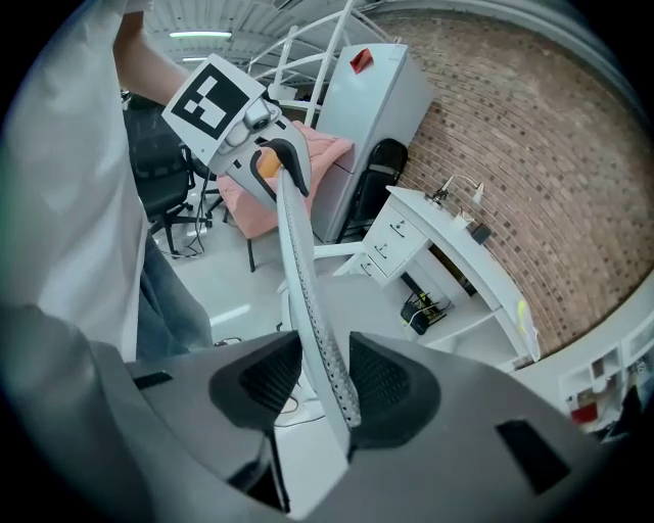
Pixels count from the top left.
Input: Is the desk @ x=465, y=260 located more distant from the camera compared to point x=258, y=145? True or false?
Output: True
